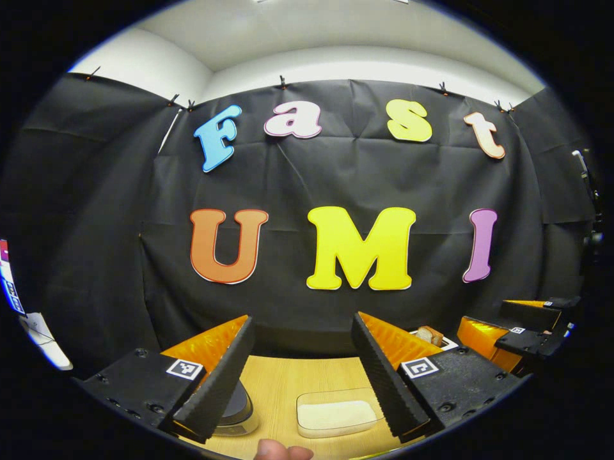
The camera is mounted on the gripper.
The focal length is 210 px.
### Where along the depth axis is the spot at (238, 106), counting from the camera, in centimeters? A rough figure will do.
71 cm.

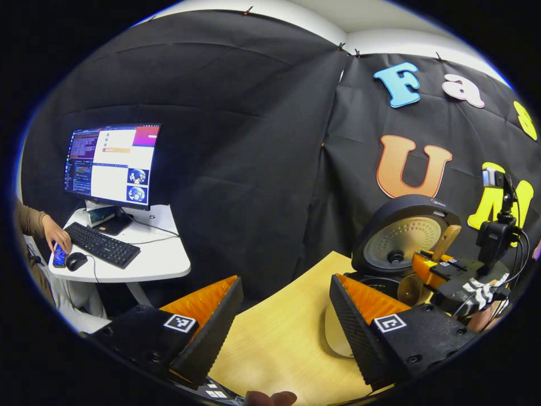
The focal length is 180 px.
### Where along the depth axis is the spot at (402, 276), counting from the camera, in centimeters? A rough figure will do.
30 cm.

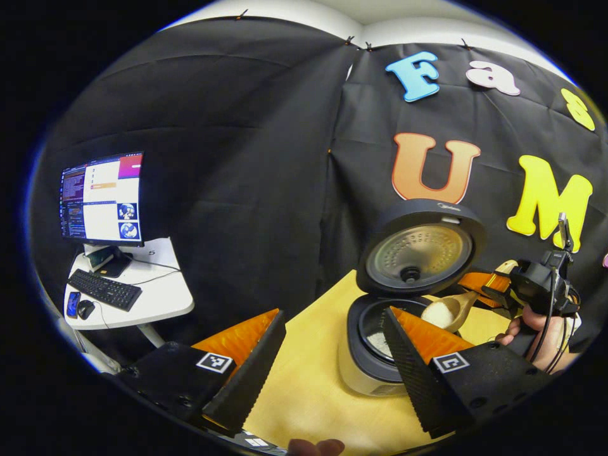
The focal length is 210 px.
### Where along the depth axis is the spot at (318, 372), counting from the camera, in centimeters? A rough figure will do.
29 cm.

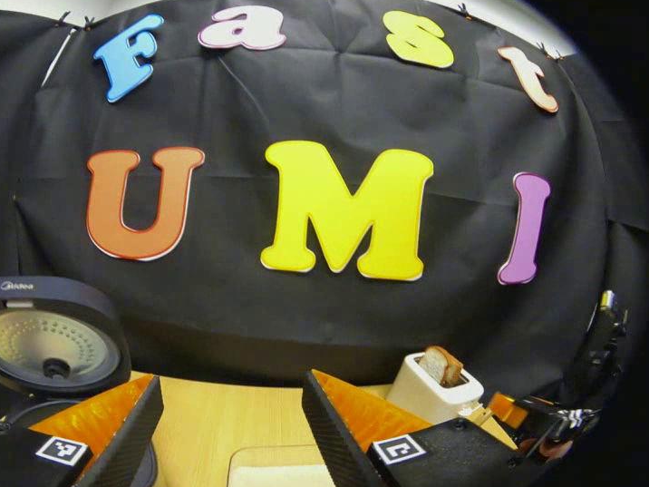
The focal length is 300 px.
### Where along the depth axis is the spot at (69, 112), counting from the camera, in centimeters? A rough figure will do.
47 cm.

